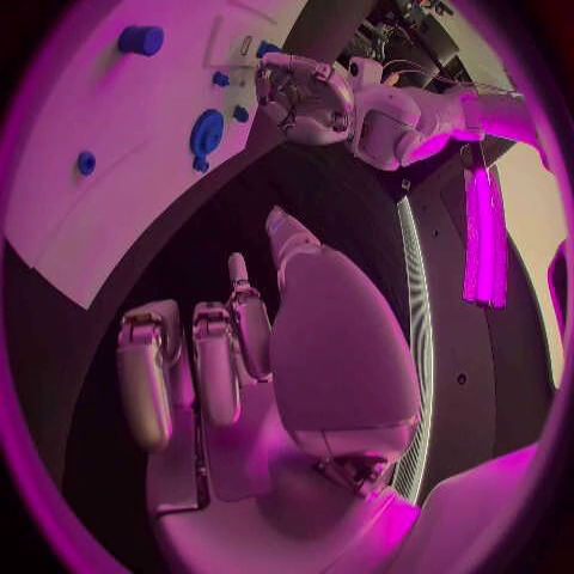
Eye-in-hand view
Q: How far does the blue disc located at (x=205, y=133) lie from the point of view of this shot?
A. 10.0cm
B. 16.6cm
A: B.
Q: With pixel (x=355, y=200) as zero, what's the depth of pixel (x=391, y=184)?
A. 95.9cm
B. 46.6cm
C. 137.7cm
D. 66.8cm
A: D.
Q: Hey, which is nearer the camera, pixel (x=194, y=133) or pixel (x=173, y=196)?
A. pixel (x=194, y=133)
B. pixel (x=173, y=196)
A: A.
